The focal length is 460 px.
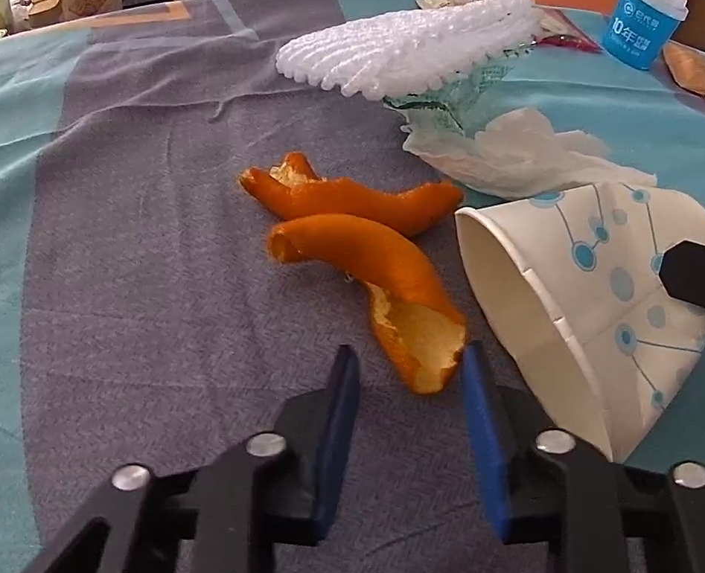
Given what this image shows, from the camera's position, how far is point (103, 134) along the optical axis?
170mm

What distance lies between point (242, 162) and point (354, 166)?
0.147ft

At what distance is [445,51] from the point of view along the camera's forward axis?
119mm

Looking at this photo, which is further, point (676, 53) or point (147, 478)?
point (676, 53)

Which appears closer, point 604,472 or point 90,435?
point 604,472

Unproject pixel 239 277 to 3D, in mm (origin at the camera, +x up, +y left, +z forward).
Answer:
(3, 36, 144)

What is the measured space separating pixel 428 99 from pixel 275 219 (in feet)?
0.232

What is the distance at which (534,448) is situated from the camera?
7.5 cm

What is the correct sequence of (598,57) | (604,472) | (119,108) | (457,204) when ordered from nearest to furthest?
(604,472), (457,204), (119,108), (598,57)

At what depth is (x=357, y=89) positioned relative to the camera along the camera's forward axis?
125 mm

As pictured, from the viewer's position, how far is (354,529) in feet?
0.351

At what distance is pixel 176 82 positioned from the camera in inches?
7.65

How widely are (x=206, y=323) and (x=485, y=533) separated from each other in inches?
3.93

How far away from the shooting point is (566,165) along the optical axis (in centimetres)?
14.9

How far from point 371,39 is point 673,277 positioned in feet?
0.401

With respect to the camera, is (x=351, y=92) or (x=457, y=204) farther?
(x=457, y=204)

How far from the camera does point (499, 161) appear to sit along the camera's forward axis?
0.154 meters

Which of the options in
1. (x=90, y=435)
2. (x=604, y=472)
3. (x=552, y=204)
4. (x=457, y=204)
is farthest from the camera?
(x=457, y=204)

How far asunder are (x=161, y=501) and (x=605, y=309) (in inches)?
4.66

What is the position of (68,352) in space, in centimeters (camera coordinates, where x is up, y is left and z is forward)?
(-2.2, 8.8, 12.1)

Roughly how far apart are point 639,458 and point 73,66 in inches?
12.38

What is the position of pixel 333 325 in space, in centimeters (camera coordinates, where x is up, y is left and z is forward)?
(-1.2, 0.6, 13.9)

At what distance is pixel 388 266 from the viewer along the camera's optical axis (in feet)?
0.417
